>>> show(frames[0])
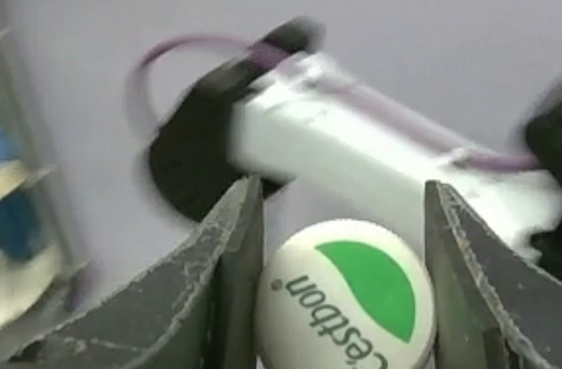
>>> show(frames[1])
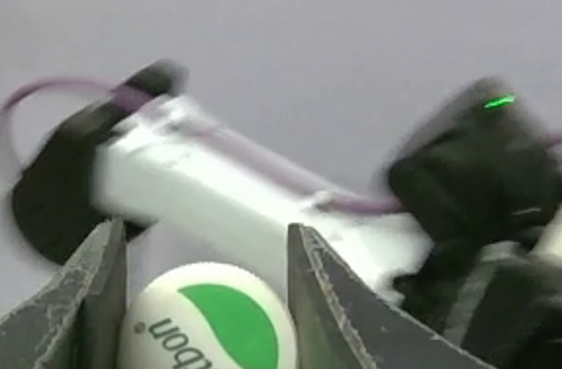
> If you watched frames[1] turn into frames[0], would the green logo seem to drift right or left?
right
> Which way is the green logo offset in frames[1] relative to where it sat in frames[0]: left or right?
left
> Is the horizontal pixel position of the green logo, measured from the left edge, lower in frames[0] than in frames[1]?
no
